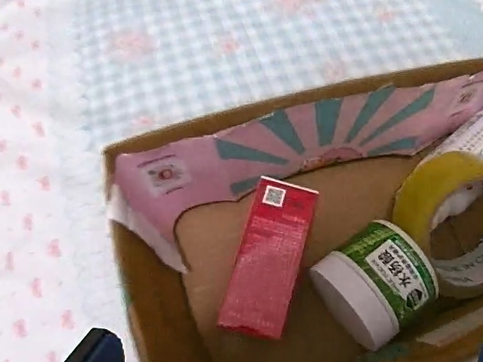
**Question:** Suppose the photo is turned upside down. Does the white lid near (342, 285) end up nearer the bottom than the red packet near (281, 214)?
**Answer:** No.

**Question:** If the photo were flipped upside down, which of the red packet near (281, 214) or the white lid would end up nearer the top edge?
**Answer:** The white lid.

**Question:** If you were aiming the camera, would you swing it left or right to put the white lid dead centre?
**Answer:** Right.

